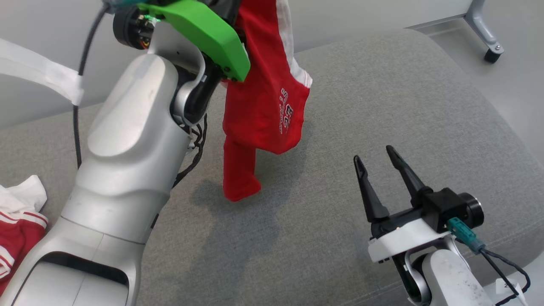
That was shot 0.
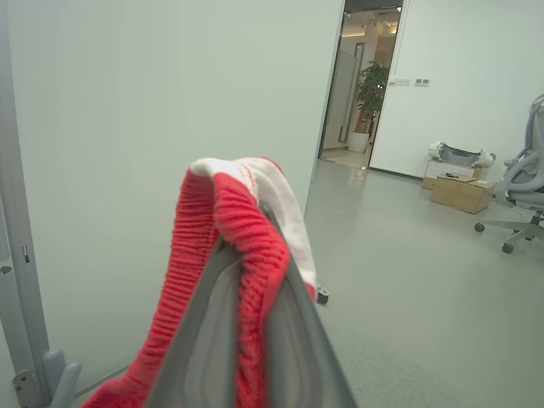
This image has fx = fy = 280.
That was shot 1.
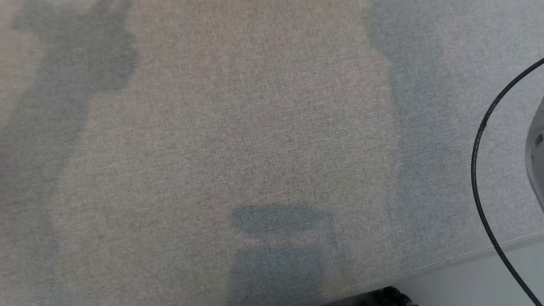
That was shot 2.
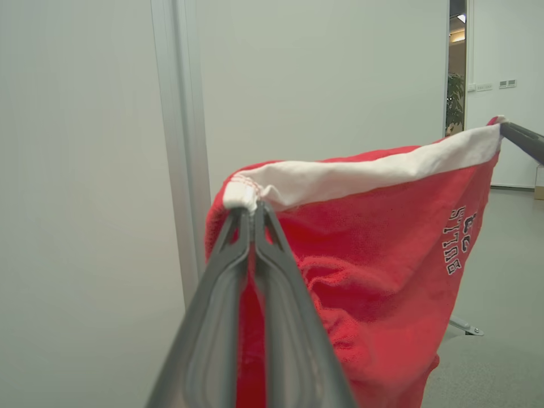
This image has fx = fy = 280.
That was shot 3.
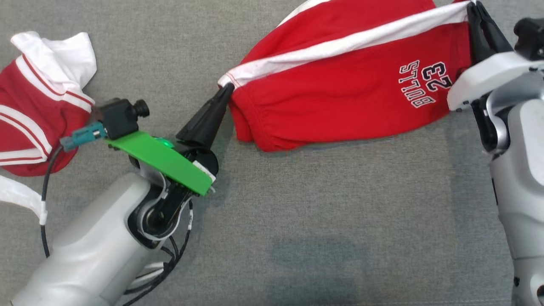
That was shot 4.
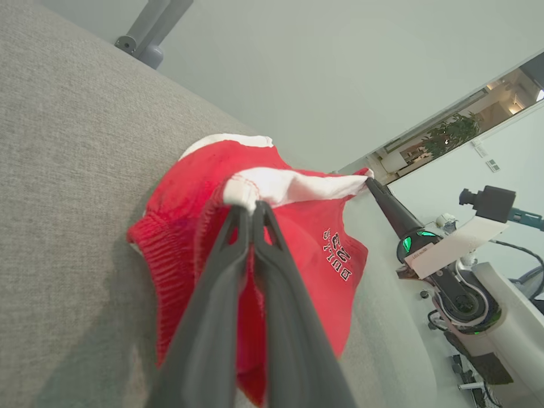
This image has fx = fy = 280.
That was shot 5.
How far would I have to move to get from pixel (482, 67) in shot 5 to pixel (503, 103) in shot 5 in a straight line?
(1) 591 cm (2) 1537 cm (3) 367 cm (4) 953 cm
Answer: 3
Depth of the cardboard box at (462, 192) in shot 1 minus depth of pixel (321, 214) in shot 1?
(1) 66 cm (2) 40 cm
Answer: 1
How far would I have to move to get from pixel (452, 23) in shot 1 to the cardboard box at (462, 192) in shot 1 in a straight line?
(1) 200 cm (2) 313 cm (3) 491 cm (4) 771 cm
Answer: 1
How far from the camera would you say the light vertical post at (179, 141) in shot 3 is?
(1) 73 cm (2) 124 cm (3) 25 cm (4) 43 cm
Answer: 4
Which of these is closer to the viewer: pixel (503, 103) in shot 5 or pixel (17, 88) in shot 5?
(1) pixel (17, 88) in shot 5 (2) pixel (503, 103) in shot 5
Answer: 1
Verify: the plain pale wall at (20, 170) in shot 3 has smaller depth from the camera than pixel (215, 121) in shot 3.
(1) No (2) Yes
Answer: 2
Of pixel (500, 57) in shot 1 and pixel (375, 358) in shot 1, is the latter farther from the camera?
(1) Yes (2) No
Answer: 2
